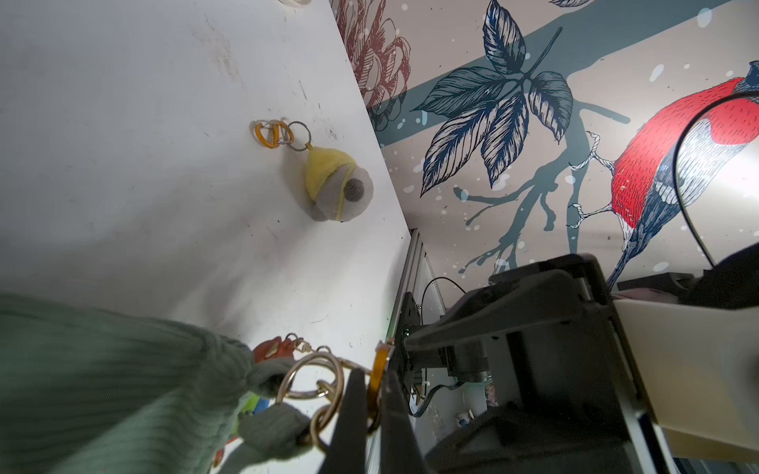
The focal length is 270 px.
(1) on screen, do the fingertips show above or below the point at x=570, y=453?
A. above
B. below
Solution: A
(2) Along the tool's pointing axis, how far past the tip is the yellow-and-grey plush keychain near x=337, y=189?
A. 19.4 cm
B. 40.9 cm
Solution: A
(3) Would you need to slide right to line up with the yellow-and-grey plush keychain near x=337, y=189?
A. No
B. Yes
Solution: A
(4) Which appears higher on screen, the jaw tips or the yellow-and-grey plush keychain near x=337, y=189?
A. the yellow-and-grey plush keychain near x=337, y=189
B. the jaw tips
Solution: A
